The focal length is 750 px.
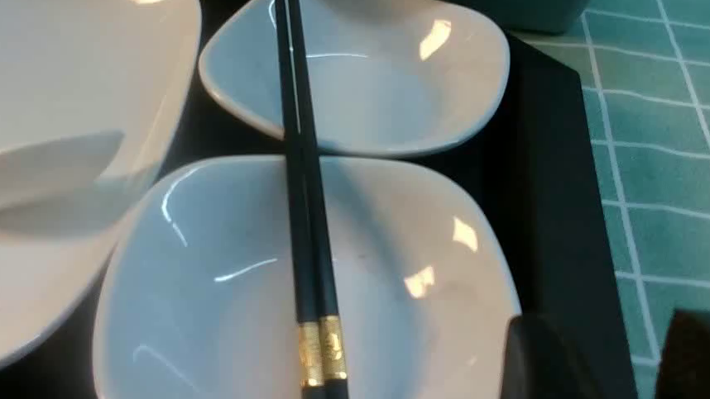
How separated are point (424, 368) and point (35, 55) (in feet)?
0.715

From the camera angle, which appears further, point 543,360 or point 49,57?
point 49,57

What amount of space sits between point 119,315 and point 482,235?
0.116m

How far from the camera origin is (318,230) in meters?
0.250

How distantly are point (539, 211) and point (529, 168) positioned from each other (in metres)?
0.023

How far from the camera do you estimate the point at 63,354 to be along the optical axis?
0.240 meters

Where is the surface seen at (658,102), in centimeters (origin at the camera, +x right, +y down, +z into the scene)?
(15.1, -4.8, 37.6)

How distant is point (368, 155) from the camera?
281 millimetres

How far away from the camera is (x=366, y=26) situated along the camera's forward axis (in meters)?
0.362

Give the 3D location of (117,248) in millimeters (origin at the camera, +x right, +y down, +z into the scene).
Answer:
(-75, 15, 235)

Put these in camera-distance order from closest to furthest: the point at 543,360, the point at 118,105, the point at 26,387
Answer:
the point at 543,360
the point at 26,387
the point at 118,105

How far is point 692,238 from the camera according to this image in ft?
1.022

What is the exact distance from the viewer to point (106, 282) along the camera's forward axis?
22.5 cm

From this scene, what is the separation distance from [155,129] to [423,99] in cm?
11.9

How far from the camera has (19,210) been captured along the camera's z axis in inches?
10.20

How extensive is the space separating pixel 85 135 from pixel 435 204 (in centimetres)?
12.7

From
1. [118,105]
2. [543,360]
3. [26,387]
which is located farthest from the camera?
[118,105]

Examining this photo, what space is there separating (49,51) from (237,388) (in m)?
0.186

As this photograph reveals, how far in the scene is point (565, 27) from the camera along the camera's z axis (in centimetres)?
41.2

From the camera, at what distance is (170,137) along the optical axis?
283mm

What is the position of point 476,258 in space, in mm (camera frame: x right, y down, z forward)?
(39, 19, 246)

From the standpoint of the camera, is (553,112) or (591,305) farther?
(553,112)

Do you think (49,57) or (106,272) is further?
(49,57)
